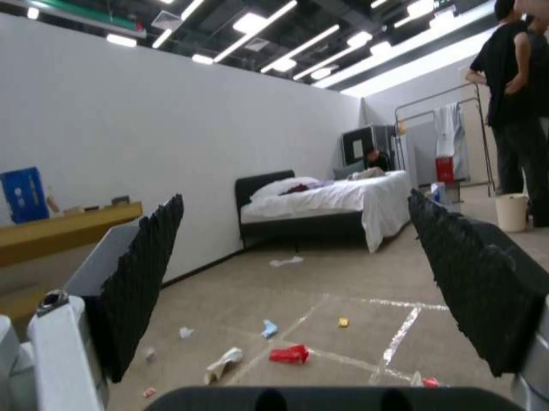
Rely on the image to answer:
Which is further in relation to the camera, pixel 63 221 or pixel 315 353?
pixel 63 221

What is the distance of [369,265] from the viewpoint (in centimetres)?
245.0

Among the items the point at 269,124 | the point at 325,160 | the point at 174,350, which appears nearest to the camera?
the point at 174,350

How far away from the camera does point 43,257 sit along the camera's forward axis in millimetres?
2412

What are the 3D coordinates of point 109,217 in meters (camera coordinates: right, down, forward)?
(-1.477, 0.088, 2.467)

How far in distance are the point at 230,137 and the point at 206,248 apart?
1292 millimetres

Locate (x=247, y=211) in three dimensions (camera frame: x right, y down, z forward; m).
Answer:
(-0.395, 0.078, 3.963)

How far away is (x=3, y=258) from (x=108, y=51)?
178.8 centimetres

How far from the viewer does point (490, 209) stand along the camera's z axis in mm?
3370

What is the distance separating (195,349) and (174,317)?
2.094 ft

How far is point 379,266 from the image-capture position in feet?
7.871

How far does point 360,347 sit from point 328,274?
3.616 ft

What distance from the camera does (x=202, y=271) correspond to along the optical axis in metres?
3.527

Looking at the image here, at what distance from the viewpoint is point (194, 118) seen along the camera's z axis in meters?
3.682

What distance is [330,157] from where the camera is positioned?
614.9 cm

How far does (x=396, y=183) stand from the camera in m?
3.386

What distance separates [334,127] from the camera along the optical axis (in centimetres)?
641.0

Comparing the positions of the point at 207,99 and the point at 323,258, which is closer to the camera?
the point at 323,258

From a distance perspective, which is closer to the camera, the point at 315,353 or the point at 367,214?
the point at 315,353

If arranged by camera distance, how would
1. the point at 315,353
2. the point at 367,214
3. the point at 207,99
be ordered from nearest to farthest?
the point at 315,353, the point at 367,214, the point at 207,99

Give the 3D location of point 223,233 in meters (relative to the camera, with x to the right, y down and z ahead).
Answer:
(-0.713, 0.306, 3.829)

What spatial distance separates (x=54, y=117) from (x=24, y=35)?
0.560 metres

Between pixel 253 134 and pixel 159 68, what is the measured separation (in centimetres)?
155.9
